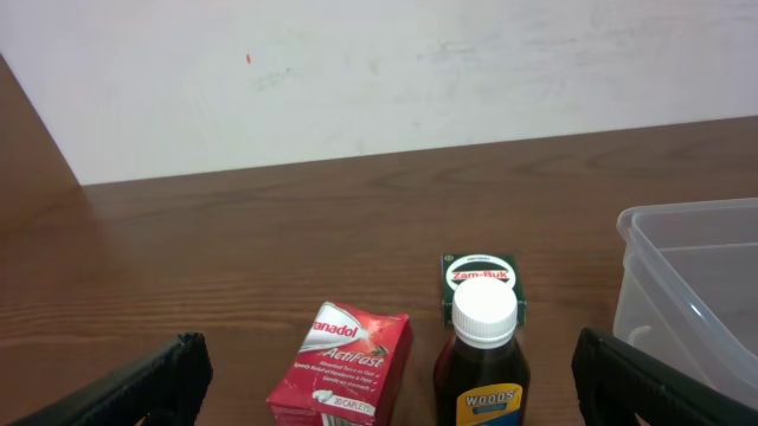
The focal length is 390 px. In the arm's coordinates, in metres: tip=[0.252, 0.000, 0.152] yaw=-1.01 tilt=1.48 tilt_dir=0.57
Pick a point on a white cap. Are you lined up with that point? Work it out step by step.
White cap: pixel (486, 312)
Where the gripper would land if lowered straight down: below the picture
Error right in the picture ≈ 0.043 m
Error up in the picture ≈ 0.063 m
Picture right, in the arm's axes = (cos(yaw), sin(yaw)) = (cos(-1.01), sin(-1.01)) = (0.532, -0.847)
Picture up, in the arm's axes = (-sin(yaw), cos(yaw)) = (0.847, 0.532)
Move = error right × picture right + error up × picture up = 0.043 × (0.532, -0.847) + 0.063 × (0.847, 0.532) = (0.076, -0.003) m
New position = tip + move = (0.252, 0.000) + (0.076, -0.003) = (0.328, -0.003) m
Length of the move = √(0.076² + (-0.003)²) = 0.076 m
Lined up (within 0.02 m)? 0.076 ≥ 0.02, so no
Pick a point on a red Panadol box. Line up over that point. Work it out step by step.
Red Panadol box: pixel (338, 386)
Where the gripper would land if lowered straight down: below the picture
Error right in the picture ≈ -0.039 m
Error up in the picture ≈ 0.082 m
Picture right, in the arm's axes = (cos(yaw), sin(yaw)) = (cos(-1.01), sin(-1.01)) = (0.532, -0.847)
Picture up, in the arm's axes = (-sin(yaw), cos(yaw)) = (0.847, 0.532)
Move = error right × picture right + error up × picture up = -0.039 × (0.532, -0.847) + 0.082 × (0.847, 0.532) = (0.049, 0.077) m
New position = tip + move = (0.252, 0.000) + (0.049, 0.077) = (0.301, 0.077) m
Length of the move = √(0.049² + 0.077²) = 0.091 m
Lined up before the move (within 0.02 m)? 0.091 ≥ 0.02, so no
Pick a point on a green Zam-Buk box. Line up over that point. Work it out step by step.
Green Zam-Buk box: pixel (464, 266)
Where the gripper would land if lowered straight down: below the picture
Error right in the picture ≈ 0.059 m
Error up in the picture ≈ 0.193 m
Picture right, in the arm's axes = (cos(yaw), sin(yaw)) = (cos(-1.01), sin(-1.01)) = (0.532, -0.847)
Picture up, in the arm's axes = (-sin(yaw), cos(yaw)) = (0.847, 0.532)
Move = error right × picture right + error up × picture up = 0.059 × (0.532, -0.847) + 0.193 × (0.847, 0.532) = (0.195, 0.053) m
New position = tip + move = (0.252, 0.000) + (0.195, 0.053) = (0.447, 0.053) m
Length of the move = √(0.195² + 0.053²) = 0.202 m
Lined up before the move (within 0.02 m)? 0.202 ≥ 0.02, so no
